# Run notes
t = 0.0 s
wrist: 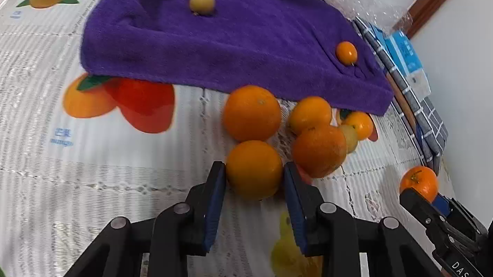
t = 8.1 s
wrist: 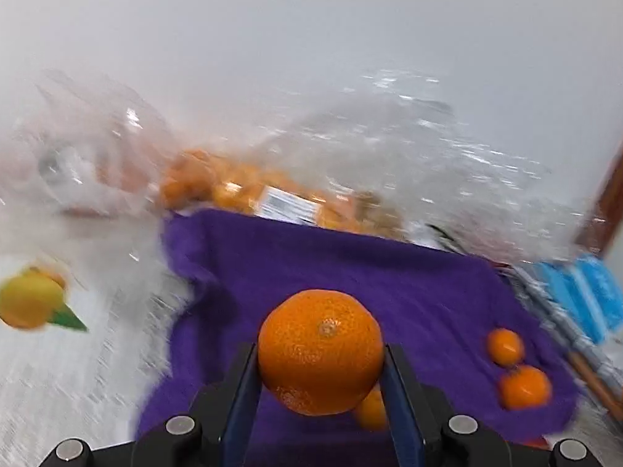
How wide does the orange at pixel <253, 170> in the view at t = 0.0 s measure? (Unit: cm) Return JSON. {"value_cm": 3.1}
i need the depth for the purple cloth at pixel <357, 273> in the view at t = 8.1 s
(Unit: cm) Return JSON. {"value_cm": 36.7}
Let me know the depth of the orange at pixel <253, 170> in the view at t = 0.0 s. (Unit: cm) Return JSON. {"value_cm": 10.9}
